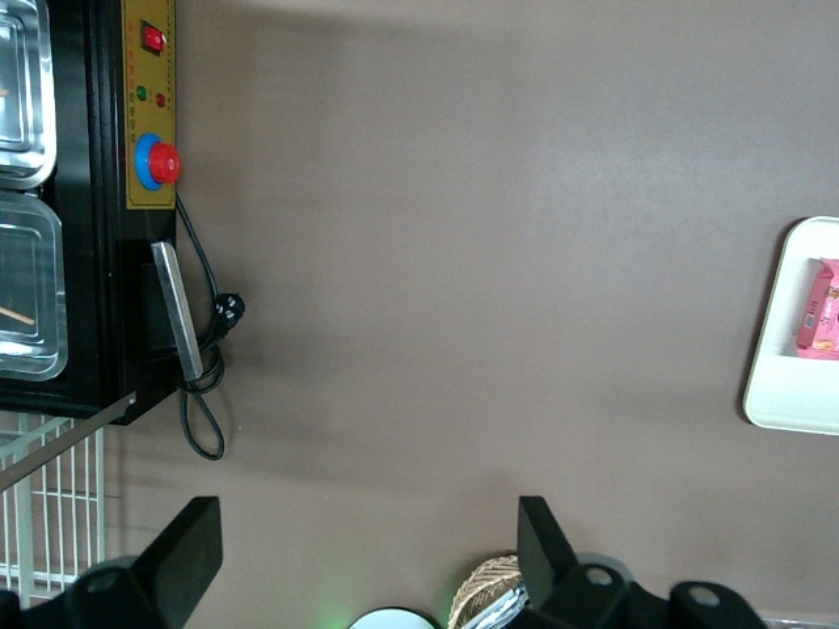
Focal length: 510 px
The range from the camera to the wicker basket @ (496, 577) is 65.2 centimeters.
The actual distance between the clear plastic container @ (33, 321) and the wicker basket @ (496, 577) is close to 59.7 centimeters.
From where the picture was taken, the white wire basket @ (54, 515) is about 70.3 centimeters away.
